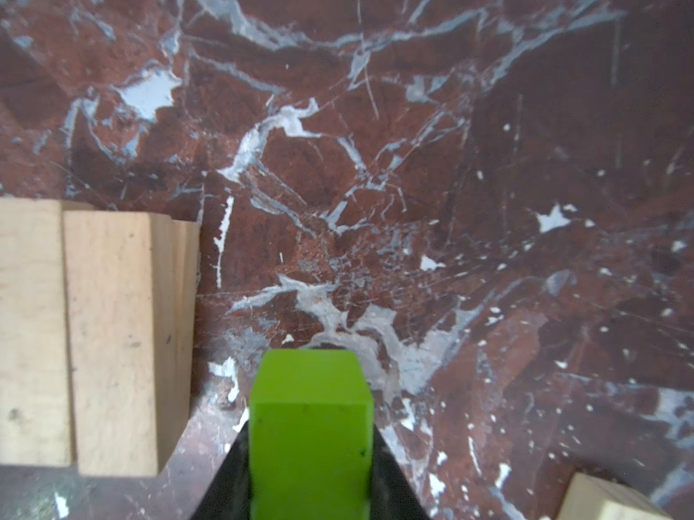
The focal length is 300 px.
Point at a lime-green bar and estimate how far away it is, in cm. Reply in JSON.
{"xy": [311, 405], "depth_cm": 6.9}
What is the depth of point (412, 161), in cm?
11.1
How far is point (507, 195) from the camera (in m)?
0.113
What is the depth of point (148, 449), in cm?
9.0
